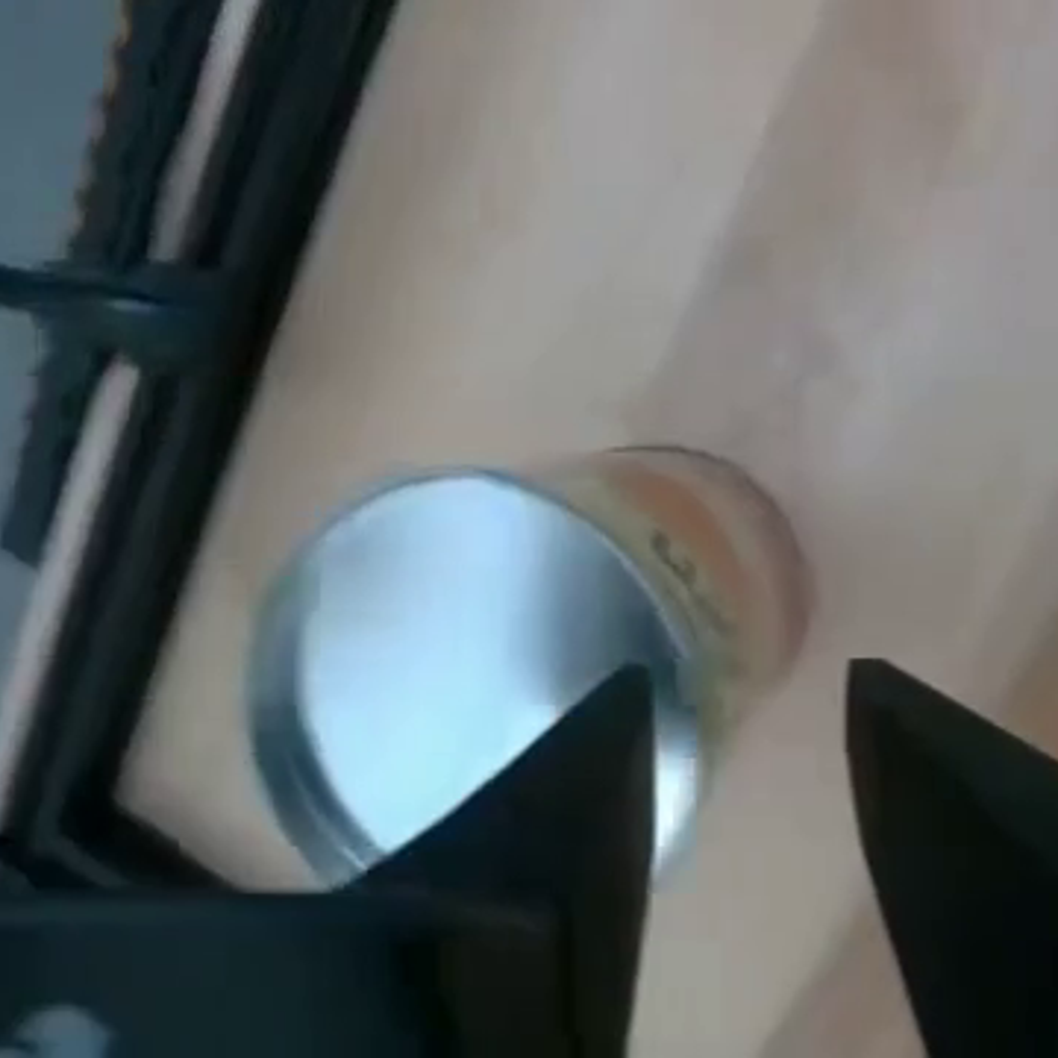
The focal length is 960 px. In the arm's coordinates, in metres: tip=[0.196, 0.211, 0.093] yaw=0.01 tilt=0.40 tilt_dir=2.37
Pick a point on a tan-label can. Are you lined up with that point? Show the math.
Tan-label can: at (518, 662)
Where the gripper would land: (844, 592)
Error right in the picture ≈ -0.031 m
Error up in the picture ≈ 0.002 m
Picture right, in the arm's axes = (cos(yaw), sin(yaw)) = (cos(0.01), sin(0.01)) = (1.000, 0.010)
Picture up, in the arm's axes = (-sin(yaw), cos(yaw)) = (-0.010, 1.000)
Move = error right × picture right + error up × picture up = -0.031 × (1.000, 0.010) + 0.002 × (-0.010, 1.000) = (-0.031, 0.002) m
New position = tip + move = (0.196, 0.211) + (-0.031, 0.002) = (0.165, 0.213) m
Length of the move = √((-0.031)² + 0.002²) = 0.031 m
Lined up (within 0.02 m)? 0.031 ≥ 0.02, so no
